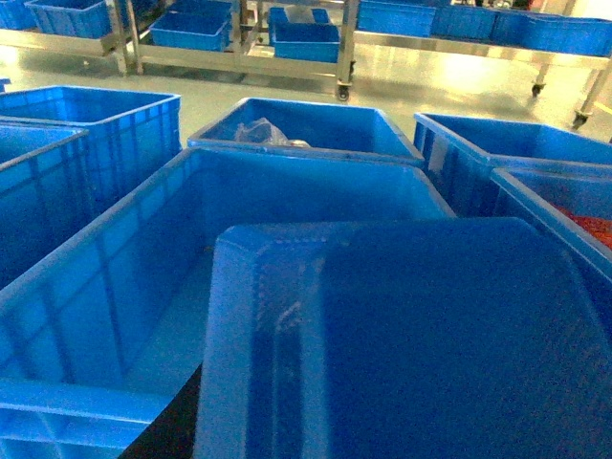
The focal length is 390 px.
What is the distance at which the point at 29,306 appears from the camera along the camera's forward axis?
0.734ft

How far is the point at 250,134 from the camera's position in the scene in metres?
0.765

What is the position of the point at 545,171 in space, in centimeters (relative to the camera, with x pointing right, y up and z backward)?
(33.4, 9.8, -55.6)

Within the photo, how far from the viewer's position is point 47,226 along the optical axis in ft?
1.598

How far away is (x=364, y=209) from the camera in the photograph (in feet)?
1.861

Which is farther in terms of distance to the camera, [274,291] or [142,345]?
[142,345]

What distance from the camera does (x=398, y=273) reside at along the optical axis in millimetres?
109

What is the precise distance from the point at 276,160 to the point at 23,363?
0.384m

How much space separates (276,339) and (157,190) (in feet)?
1.158

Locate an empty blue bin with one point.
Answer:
(143,286)

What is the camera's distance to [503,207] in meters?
0.514

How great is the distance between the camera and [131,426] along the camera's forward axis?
0.568 ft

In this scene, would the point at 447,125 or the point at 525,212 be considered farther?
the point at 447,125

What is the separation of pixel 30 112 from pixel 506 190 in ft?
3.233

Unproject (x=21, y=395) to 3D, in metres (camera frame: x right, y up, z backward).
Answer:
(-0.122, -0.065, -0.161)

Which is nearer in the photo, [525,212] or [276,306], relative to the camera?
[276,306]

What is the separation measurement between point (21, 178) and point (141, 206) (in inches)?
7.32

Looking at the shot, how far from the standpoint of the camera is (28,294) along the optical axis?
0.733 feet
